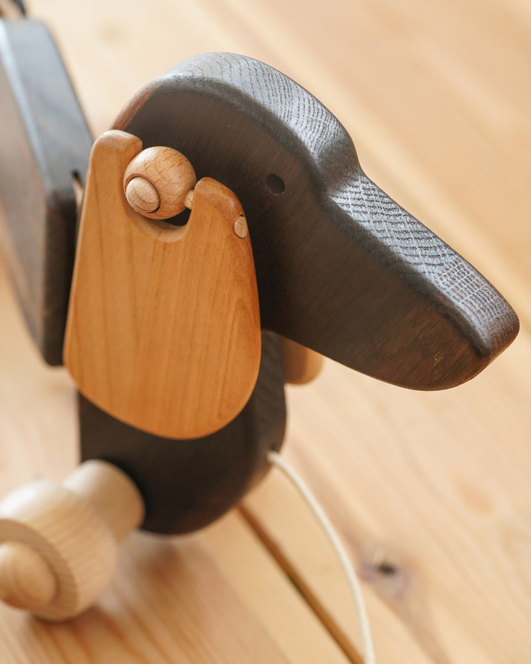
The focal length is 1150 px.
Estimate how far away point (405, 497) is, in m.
0.35
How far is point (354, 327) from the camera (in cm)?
25.6
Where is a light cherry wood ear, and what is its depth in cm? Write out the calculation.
Pixel: (163, 298)
Opposite edges: (133, 136), (184, 436)
Size in the image = √((184 - 133)² + (436 - 136)²) = 304 px
Actual size ≈ 7.3 cm
Depth = focal length · actual size / size in the image = 1150 · 7.3 / 304 = 27.6 cm
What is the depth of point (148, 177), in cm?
25.4
